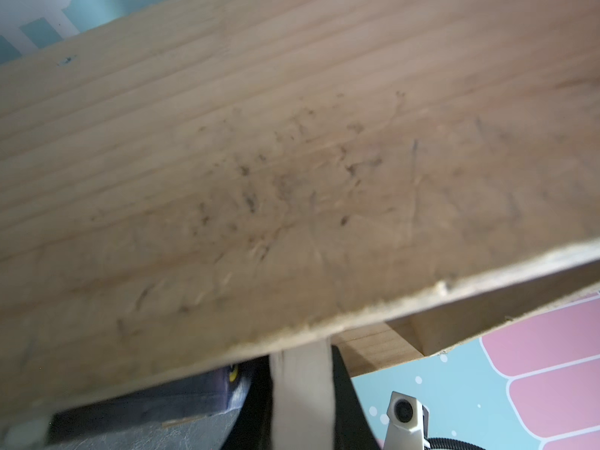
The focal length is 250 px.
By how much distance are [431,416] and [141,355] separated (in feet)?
2.437

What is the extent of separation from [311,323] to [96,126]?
0.108m

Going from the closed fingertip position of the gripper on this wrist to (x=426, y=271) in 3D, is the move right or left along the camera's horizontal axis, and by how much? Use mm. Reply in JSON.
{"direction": "right", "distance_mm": 24}

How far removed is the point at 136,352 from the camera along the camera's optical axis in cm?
5.1

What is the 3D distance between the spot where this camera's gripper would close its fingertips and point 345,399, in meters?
0.033

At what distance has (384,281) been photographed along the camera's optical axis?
4.8 centimetres

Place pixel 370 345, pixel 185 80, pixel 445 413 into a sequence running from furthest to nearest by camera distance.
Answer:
1. pixel 445 413
2. pixel 370 345
3. pixel 185 80

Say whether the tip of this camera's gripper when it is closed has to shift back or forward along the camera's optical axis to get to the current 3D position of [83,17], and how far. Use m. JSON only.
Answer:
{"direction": "forward", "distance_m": 0.171}

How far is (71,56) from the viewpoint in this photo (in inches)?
5.51

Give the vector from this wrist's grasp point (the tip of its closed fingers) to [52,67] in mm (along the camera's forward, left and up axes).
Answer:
(42, 137, 130)

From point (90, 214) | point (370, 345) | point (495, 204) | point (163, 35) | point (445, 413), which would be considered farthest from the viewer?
point (445, 413)

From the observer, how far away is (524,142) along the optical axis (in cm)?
5.4

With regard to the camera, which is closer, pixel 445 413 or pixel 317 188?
pixel 317 188

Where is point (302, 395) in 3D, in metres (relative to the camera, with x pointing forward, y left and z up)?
(0.066, -0.001, -0.041)

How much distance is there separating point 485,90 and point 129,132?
0.110 meters

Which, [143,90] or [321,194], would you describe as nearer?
[321,194]

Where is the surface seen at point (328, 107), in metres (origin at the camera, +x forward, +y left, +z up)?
(0.072, -0.008, 0.032)

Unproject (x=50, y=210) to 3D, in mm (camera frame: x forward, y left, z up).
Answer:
(78, 77, 4)

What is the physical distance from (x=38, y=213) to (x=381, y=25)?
4.96 inches

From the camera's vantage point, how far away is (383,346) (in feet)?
1.254

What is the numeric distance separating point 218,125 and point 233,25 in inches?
2.47

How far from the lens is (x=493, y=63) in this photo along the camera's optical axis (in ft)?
0.213

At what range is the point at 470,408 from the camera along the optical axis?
58.0 centimetres

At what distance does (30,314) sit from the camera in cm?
6.2

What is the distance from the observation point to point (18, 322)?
0.203 ft

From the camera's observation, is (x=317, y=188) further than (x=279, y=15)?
No

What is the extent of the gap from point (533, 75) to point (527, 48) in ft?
0.036
